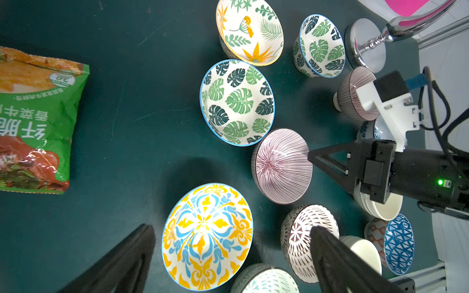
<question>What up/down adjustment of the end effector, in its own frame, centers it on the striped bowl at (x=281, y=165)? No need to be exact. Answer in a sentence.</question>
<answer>In the gripper frame, the vertical correction needed to align with the striped bowl at (x=281, y=165) is 8 cm down.</answer>
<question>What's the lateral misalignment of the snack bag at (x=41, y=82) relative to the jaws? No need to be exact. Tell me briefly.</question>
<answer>Maybe 20 cm to the left.</answer>
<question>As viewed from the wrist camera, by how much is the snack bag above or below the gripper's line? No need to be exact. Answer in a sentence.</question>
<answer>Moving 6 cm up aligns it.</answer>
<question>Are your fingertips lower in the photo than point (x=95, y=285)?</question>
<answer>No.</answer>
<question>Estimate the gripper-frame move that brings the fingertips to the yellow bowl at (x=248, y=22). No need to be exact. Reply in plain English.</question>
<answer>3 cm to the right, 13 cm up and 30 cm forward in the gripper frame.</answer>
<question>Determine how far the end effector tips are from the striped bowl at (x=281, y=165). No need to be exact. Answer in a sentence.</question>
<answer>I estimate 22 cm.</answer>
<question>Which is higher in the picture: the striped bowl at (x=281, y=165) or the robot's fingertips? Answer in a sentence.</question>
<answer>In the picture, the striped bowl at (x=281, y=165) appears higher than the robot's fingertips.</answer>
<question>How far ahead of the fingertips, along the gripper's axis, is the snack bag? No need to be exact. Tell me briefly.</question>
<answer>12 cm more.</answer>
